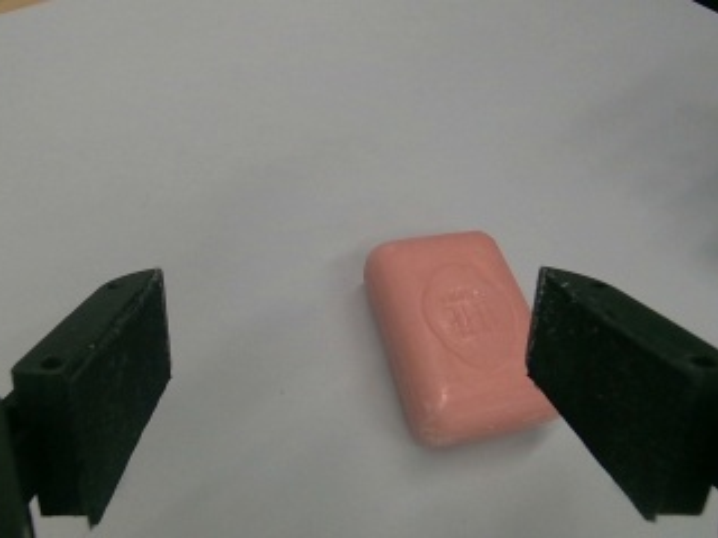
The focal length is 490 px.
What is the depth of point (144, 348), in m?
0.086
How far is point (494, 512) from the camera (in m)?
0.164
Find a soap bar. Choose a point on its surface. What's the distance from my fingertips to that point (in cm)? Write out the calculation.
Where the fingertips would meet: pixel (340, 301), depth ≈ 11.4 cm
Soap bar: pixel (456, 335), depth ≈ 17.0 cm
Ahead = object depth − fingertip depth = 17.0 − 11.4 = 5.6 cm
Right of the fingertips ≈ 4.5 cm
Down from the fingertips ≈ 1.5 cm
Total distance = √(ahead² + right² + down²) = √(5.6² + 4.5² + 1.5²) = 7.3 cm
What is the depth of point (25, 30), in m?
0.303
